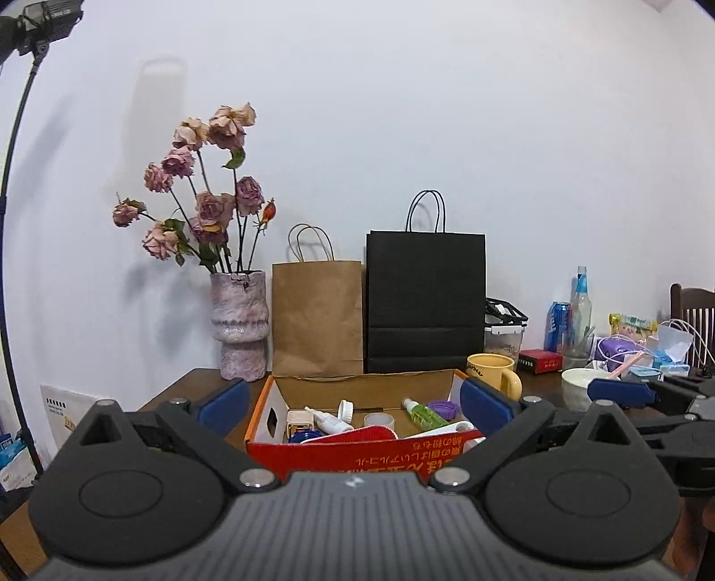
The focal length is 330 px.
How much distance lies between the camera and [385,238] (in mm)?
670

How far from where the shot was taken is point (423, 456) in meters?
0.337

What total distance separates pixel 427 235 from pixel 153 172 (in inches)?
23.21

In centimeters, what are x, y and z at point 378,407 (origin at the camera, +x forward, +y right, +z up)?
(55.9, 3.9, -18.9)

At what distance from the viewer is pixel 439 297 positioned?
67.5 centimetres

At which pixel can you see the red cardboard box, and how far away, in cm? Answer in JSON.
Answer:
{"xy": [358, 461], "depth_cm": 32.7}

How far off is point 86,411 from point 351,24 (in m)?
1.457

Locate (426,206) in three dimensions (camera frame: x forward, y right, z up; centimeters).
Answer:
(76.8, 16.7, 22.1)

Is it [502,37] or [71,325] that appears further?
[71,325]

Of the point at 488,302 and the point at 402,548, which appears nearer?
the point at 402,548

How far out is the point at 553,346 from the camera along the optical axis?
76.7 centimetres

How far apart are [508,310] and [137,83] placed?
1.254 metres

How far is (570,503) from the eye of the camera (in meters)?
0.044

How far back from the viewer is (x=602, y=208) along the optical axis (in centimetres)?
77.2

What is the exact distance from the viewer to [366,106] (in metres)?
0.739

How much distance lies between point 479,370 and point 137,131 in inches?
42.05

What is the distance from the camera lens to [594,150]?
75.4 cm
